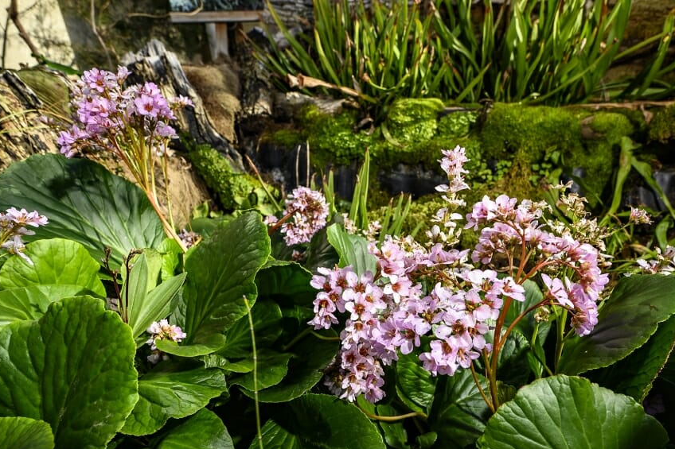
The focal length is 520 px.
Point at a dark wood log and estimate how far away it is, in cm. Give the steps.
Location: (181, 86)
Edge pixels: (143, 48), (243, 170)
Span in the image = sqrt((243 - 143)^2 + (170 - 48)^2) = 158 px
Physical span ≈ 33.7 cm
Distance = focal length * physical span / span in the image = 520 * 33.7 / 158 = 110.9 cm
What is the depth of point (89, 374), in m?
0.431
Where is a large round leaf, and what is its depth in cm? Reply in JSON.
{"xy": [60, 377], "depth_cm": 44.3}
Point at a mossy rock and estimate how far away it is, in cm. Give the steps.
Location: (228, 181)
Edge pixels: (189, 151), (270, 213)
Span in the image = sqrt((270 - 189)^2 + (213 - 151)^2) = 102 px
Physical span ≈ 21.2 cm
Distance = focal length * physical span / span in the image = 520 * 21.2 / 102 = 108.1 cm
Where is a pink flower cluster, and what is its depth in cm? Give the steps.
Location: (451, 289)
Edge pixels: (317, 328), (586, 242)
Span in the image = sqrt((586 - 317)^2 + (328 - 242)^2) = 282 px
Physical span ≈ 23.3 cm
Distance = focal length * physical span / span in the image = 520 * 23.3 / 282 = 43.0 cm
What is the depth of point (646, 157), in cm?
95.6
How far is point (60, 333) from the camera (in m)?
0.444
